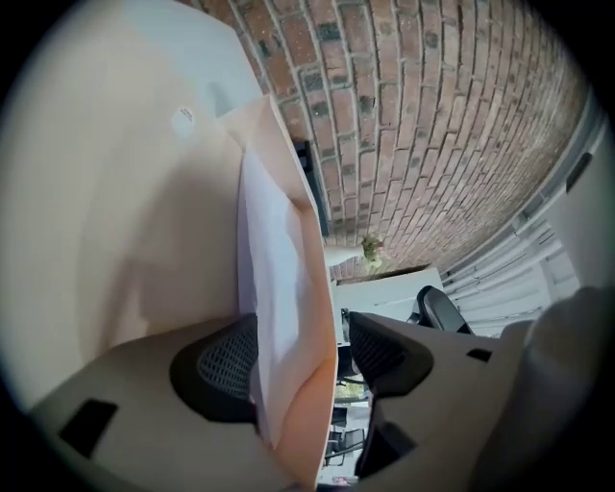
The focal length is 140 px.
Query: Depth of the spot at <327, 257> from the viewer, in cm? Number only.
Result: 70.0
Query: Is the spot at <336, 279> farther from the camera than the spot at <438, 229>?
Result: Yes
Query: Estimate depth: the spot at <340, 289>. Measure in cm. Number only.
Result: 159.0
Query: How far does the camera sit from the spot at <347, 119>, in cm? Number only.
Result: 30.0
